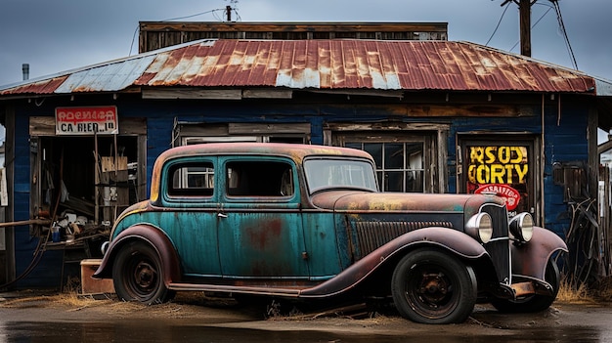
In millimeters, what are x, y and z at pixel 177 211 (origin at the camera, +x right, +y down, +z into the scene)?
(-1268, 395, 8594)

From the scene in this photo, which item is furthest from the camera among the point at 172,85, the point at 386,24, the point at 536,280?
the point at 386,24

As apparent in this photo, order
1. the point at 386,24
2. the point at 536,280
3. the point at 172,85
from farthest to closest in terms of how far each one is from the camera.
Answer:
1. the point at 386,24
2. the point at 172,85
3. the point at 536,280

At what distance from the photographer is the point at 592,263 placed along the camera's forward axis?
11766mm

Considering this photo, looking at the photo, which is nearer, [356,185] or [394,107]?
[356,185]

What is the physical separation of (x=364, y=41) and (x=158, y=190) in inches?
262

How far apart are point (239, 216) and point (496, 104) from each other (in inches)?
209

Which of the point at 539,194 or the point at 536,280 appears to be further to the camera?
the point at 539,194

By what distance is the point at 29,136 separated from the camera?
487 inches

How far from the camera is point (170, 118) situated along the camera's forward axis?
40.3 ft

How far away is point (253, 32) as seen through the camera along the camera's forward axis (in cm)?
1895

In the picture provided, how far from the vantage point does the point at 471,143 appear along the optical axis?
12.3 metres

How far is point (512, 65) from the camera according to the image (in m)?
12.9

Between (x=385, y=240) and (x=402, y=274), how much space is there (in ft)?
1.69

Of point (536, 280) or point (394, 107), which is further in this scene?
point (394, 107)

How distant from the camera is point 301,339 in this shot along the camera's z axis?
6.38m

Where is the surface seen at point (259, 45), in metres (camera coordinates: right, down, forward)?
(-0.75, -2.04, 14.08)

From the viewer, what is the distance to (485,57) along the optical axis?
13.4 metres

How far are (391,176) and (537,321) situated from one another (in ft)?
16.4

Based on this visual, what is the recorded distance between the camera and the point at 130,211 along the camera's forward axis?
8945 mm

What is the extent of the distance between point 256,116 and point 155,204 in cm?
372

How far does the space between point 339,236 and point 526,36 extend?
9.95m

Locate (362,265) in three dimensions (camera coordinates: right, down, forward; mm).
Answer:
(486, 811, 7531)
